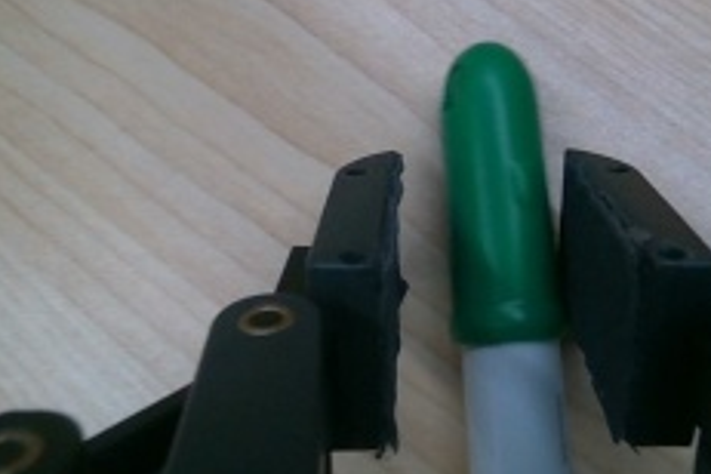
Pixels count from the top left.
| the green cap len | 0.04 metres |
